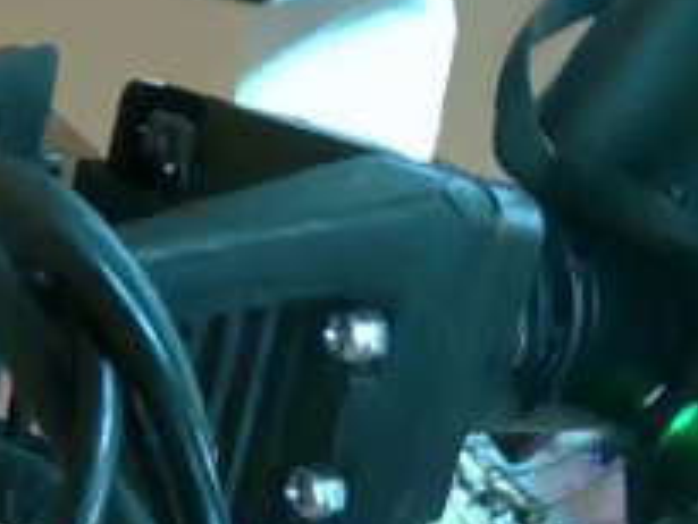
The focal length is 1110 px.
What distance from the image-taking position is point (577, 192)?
225 mm

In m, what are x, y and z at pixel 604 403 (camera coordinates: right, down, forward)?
(0.050, 0.028, 0.228)

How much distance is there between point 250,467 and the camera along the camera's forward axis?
0.15m

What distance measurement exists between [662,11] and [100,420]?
160 millimetres

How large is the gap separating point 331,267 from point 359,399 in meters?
0.02

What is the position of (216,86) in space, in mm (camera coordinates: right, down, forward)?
(-101, -131, 817)

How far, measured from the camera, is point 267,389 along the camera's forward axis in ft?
0.49

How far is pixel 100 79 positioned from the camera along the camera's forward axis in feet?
2.72

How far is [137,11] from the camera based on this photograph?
801 mm

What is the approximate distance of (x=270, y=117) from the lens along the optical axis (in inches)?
7.26

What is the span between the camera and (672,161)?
0.721ft

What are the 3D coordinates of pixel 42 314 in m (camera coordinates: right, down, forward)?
(-0.026, 0.005, 0.093)

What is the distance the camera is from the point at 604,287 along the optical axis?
22.5cm

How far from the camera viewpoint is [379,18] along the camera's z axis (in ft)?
0.64
